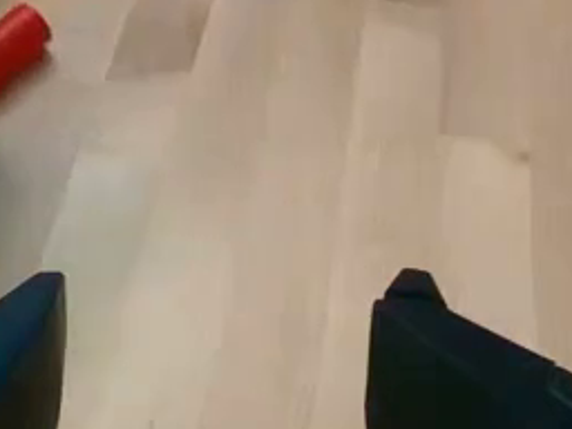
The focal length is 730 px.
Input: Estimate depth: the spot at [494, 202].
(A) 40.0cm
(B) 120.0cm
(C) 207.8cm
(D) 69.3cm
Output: A
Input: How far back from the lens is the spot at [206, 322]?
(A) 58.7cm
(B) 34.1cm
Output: B
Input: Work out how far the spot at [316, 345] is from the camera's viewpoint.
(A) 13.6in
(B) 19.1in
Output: A
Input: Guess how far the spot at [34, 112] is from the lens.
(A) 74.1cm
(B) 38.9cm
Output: B
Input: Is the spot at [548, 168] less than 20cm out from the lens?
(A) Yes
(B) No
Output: B
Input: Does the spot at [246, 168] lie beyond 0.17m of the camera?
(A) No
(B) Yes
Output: B
